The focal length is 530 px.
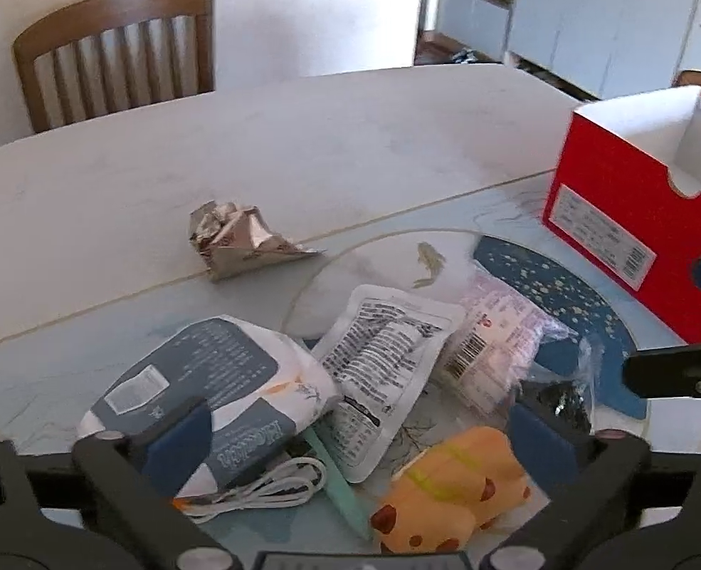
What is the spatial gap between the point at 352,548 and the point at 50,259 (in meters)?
0.301

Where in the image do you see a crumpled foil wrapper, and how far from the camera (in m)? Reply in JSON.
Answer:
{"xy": [240, 237], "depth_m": 0.328}

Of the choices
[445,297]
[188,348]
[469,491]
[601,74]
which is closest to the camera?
[469,491]

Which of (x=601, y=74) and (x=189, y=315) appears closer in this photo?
(x=189, y=315)

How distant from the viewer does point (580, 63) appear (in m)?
2.160

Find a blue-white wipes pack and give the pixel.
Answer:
[218,394]

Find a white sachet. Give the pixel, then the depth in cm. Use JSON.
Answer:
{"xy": [382, 358], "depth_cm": 27.4}

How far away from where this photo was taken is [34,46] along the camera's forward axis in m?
0.803

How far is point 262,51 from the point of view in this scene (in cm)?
119.5

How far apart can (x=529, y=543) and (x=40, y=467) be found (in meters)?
0.082

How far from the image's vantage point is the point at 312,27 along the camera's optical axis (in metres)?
1.213

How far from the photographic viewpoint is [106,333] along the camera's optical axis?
1.039 ft

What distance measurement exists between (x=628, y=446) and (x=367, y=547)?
177 millimetres

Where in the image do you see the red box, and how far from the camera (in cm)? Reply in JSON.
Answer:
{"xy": [645, 223], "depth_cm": 34.1}

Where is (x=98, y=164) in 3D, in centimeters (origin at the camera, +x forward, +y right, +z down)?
(45.9, -24.1, -11.4)

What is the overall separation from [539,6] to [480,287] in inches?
97.84

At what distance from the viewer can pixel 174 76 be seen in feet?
3.531

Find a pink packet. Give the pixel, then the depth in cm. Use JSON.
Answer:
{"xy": [496, 344], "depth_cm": 28.4}

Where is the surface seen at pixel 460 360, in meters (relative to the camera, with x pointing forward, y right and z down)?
(0.284, 0.059, 0.041)

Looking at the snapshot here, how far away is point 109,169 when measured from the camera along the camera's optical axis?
1.487 feet

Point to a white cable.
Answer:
[261, 490]

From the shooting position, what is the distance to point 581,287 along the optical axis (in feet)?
1.233

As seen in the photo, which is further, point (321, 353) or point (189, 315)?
point (189, 315)
